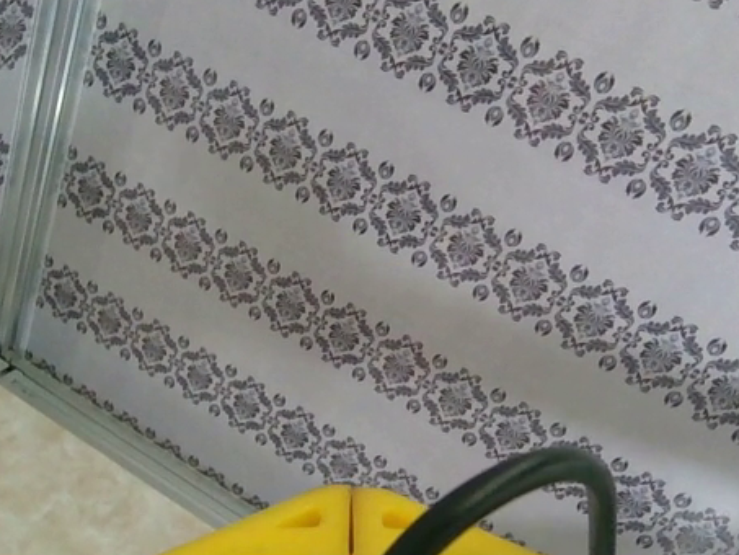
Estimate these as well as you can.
Can you see whether the spot at pixel (738, 261) or the spot at pixel (268, 335) is farther from the camera?
[A] the spot at pixel (738, 261)
[B] the spot at pixel (268, 335)
=> B
depth from camera for the spot at pixel (70, 10)
[A] 57 cm
[B] 28 cm
=> A
What's the depth to the spot at pixel (676, 333)?
[A] 93 cm
[B] 51 cm
=> B
